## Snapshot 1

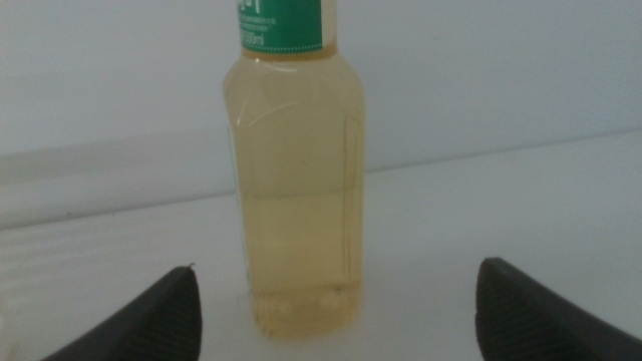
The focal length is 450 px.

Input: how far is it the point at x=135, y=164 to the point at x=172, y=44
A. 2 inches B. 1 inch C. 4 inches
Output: C. 4 inches
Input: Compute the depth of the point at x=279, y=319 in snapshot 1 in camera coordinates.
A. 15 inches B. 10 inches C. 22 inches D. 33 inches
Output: B. 10 inches
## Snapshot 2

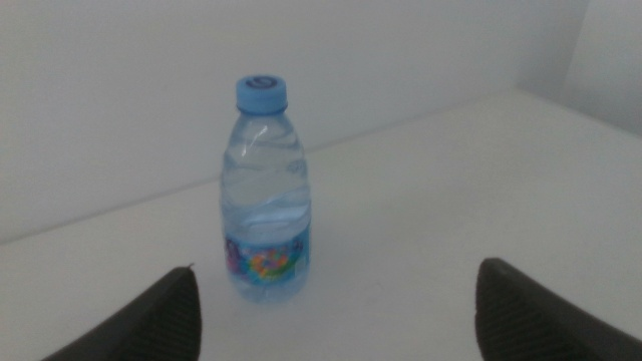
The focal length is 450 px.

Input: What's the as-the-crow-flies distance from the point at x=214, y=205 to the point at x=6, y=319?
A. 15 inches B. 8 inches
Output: B. 8 inches
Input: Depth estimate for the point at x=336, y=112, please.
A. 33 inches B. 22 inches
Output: B. 22 inches
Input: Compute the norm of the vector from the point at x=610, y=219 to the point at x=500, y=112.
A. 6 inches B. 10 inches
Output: B. 10 inches
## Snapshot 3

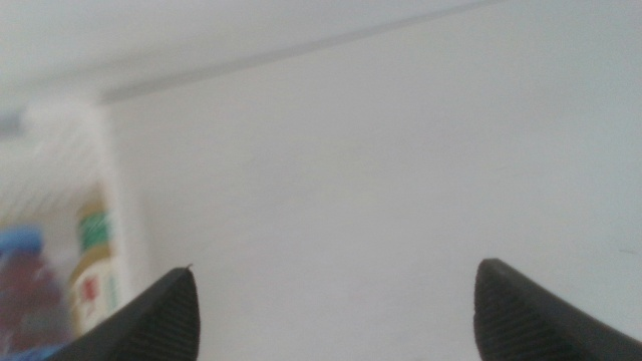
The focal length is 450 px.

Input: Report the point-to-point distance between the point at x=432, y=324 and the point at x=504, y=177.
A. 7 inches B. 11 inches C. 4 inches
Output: A. 7 inches
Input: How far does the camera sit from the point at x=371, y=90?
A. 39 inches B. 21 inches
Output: B. 21 inches
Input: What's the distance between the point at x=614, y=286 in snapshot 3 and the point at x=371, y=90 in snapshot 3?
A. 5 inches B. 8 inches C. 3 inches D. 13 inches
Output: D. 13 inches
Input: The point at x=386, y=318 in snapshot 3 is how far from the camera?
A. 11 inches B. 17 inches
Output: B. 17 inches
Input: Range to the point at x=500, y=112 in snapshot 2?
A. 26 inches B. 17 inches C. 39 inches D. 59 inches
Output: A. 26 inches
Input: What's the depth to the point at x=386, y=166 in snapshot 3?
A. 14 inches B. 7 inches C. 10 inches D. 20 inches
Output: D. 20 inches
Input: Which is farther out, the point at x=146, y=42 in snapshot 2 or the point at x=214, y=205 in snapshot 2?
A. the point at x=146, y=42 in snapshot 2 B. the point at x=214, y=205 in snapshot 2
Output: B. the point at x=214, y=205 in snapshot 2
